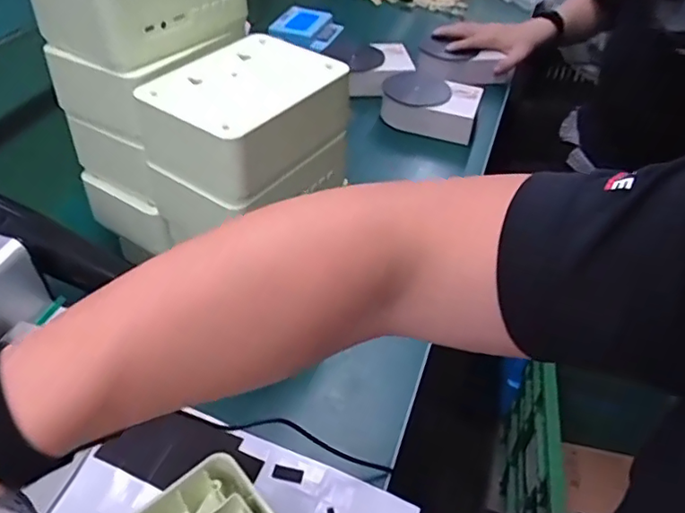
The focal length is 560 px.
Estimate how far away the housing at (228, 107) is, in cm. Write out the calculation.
Endpoints: (147, 159), (348, 66)
Physical size ≈ 17.2 cm
Size in pixels = √((348 - 147)² + (159 - 66)²) = 221 px
Depth = focal length × physical size / size in pixels = 560 × 17.2 / 221 = 43.6 cm
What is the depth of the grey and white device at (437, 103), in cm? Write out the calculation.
Endpoints: (382, 90), (476, 115)
Physical size ≈ 14.2 cm
Size in pixels = √((476 - 382)² + (115 - 90)²) = 97 px
Depth = focal length × physical size / size in pixels = 560 × 14.2 / 97 = 82.0 cm
